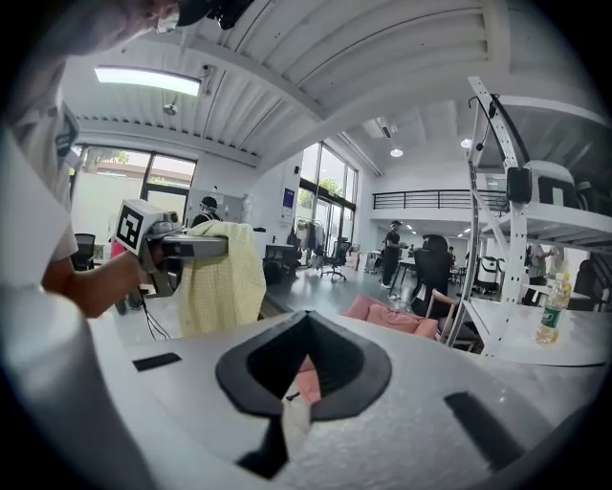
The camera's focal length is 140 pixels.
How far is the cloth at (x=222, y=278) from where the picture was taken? 0.20 meters
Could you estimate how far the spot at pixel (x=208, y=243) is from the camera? 0.19 meters
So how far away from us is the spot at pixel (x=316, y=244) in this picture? 4.05 meters
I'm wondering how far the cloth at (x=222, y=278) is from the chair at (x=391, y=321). 1.12 meters
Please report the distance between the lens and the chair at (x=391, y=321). 0.87 meters
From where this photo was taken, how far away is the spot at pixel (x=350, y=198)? 6.02 meters
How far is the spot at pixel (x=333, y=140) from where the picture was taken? 4.41 meters
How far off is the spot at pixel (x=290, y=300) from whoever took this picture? 2.21 meters
